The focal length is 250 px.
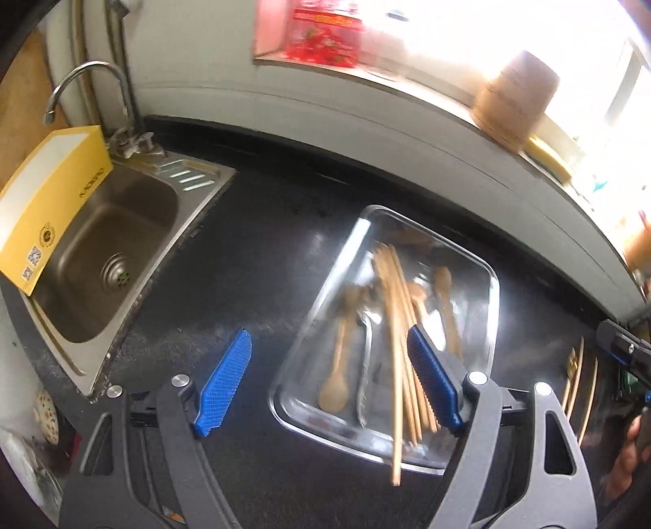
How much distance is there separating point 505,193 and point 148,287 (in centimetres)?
50.6

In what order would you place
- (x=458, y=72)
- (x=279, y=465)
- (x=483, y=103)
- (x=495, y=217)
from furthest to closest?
(x=495, y=217), (x=458, y=72), (x=483, y=103), (x=279, y=465)

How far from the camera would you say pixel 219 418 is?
0.071 m

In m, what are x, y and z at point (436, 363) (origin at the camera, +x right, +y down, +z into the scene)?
(0.042, 0.038, 0.083)

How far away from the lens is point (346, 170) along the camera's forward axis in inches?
14.51

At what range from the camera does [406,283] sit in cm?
30.3

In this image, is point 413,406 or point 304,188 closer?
point 413,406

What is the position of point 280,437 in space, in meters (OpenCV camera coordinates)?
(-0.044, 0.168, 0.197)

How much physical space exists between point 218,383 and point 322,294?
6.37 inches

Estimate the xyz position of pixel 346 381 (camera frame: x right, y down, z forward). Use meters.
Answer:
(0.020, 0.119, 0.235)

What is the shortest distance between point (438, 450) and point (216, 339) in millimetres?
275

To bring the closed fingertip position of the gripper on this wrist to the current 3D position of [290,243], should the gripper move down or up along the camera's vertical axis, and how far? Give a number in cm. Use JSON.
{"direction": "up", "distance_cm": 6.1}

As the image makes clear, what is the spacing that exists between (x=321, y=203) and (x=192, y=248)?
0.189 meters

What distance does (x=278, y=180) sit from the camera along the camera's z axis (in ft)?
1.205

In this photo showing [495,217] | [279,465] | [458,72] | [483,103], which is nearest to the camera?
[279,465]

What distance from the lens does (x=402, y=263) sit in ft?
1.047

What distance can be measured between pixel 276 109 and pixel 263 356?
0.344 meters

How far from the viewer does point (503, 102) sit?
0.196 metres

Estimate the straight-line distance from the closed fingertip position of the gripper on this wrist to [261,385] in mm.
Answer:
140

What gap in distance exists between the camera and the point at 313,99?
297 mm

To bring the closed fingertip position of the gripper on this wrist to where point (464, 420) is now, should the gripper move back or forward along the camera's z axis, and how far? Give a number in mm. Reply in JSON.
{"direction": "back", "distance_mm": 74}

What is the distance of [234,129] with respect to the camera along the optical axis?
36.9 centimetres

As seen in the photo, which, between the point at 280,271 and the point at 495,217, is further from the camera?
the point at 495,217

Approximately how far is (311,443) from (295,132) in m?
0.414

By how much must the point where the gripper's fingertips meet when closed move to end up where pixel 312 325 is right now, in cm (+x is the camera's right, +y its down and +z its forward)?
(-1.2, 1.9, 8.6)

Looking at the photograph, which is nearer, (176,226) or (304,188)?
(176,226)

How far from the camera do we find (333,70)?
25.3 cm
